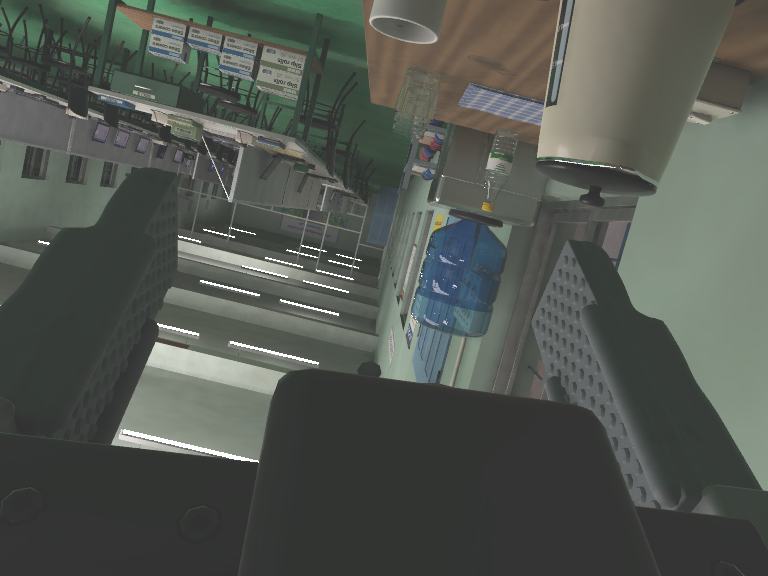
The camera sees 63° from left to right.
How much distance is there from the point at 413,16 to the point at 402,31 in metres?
0.07

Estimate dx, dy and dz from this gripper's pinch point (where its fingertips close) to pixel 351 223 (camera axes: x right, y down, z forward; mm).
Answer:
(-1631, -3235, 31078)

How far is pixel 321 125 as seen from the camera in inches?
202.09

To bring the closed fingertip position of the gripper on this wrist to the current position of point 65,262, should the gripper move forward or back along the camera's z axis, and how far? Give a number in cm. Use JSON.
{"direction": "back", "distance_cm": 4.9}

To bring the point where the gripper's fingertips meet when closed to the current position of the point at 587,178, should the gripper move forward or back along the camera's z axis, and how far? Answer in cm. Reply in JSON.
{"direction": "forward", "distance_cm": 42.4}

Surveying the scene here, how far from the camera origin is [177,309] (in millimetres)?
10492

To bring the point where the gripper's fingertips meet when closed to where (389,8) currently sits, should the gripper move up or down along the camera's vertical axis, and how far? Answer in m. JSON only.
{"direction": "up", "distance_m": 0.287}

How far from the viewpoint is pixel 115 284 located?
10.9 cm

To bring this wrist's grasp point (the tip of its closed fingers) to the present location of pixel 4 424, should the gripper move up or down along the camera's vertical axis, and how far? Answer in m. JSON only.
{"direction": "down", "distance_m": 0.027}

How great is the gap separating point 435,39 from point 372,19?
74 millimetres

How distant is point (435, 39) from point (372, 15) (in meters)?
0.07

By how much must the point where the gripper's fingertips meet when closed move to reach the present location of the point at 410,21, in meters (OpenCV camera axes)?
(0.032, -0.273, 0.498)

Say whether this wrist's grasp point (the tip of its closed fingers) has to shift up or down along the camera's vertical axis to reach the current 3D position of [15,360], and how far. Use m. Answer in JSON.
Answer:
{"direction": "down", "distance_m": 0.019}

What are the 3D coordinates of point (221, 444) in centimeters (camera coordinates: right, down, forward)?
(-147.3, 141.9, 562.9)

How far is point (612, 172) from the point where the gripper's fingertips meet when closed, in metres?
0.48

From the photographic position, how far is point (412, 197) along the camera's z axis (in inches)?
438.89

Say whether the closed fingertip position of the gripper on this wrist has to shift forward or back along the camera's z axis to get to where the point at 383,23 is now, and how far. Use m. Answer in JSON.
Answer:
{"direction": "forward", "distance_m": 0.559}

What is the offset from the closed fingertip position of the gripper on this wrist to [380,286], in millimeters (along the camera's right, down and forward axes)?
(-96, -34, 17465)

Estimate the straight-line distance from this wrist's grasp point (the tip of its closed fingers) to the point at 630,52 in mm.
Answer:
478

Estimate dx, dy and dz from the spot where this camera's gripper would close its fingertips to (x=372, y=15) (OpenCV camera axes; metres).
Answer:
(-0.009, -0.288, 0.518)
